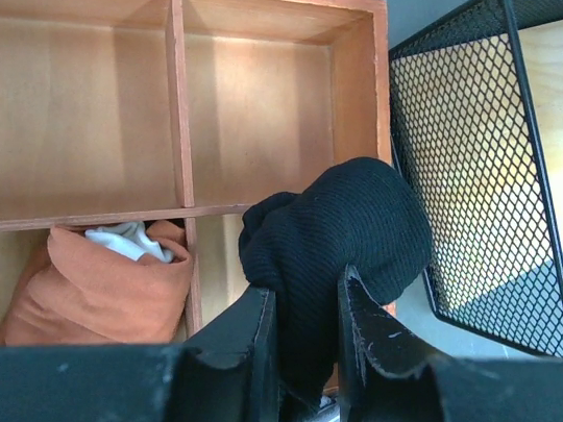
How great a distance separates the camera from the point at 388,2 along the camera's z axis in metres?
0.227

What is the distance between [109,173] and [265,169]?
7.2 cm

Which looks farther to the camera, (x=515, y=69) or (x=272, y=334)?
(x=515, y=69)

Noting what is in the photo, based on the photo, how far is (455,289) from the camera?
23.8cm

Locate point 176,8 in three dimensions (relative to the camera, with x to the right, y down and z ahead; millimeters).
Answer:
(-39, -76, 158)

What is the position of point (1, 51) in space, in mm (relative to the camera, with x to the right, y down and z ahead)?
(-113, -64, 172)

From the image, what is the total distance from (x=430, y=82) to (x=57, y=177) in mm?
187

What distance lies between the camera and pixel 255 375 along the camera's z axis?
80mm

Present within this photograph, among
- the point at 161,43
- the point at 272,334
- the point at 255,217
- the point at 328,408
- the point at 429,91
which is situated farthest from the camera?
the point at 429,91

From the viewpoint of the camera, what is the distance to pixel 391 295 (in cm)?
13.1

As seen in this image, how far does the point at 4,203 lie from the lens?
0.175 m

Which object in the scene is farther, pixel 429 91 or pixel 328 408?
pixel 429 91

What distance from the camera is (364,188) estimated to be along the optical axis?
14.1 cm

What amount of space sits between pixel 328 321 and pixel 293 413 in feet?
0.106

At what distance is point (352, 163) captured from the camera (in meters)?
0.150

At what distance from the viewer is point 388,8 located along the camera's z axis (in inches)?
8.94

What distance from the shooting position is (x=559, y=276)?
0.559 ft

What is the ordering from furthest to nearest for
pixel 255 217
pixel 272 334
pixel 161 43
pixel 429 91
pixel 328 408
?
pixel 429 91 → pixel 161 43 → pixel 328 408 → pixel 255 217 → pixel 272 334

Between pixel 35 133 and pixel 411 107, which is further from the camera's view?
pixel 411 107

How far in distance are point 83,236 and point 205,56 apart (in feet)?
0.332

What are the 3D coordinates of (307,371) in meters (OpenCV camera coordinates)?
(0.008, 0.047, 0.117)

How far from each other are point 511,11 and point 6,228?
20.0 cm

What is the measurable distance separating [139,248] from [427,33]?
165 millimetres
